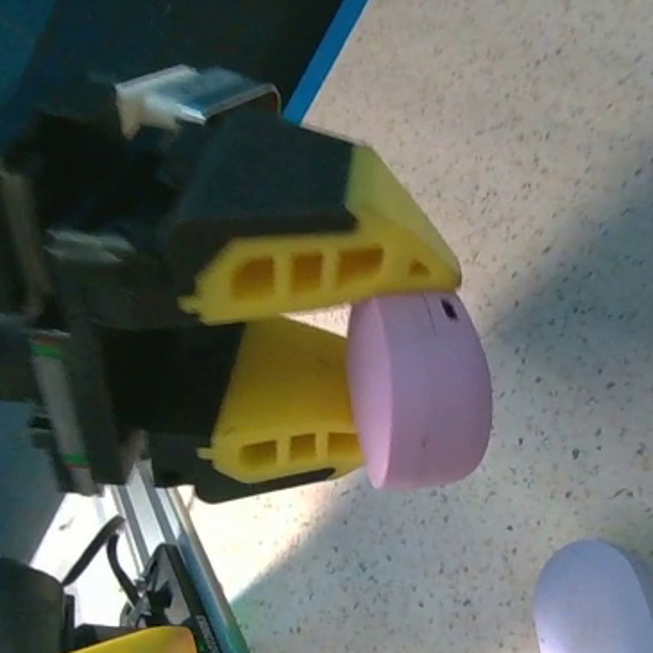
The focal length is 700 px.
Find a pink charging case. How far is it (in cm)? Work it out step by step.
Pixel: (415, 356)
Opposite edges: (408, 296), (433, 486)
Apparent size = sqrt((433 - 408)^2 + (486 - 296)^2) = 192 px
Real size: about 4.2 cm
Distance from the camera = focal length * real size / apparent size = 700 * 4.2 / 192 = 15.3 cm
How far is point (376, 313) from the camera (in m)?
0.154
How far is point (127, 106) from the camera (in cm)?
16.4
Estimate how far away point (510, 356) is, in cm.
30.7
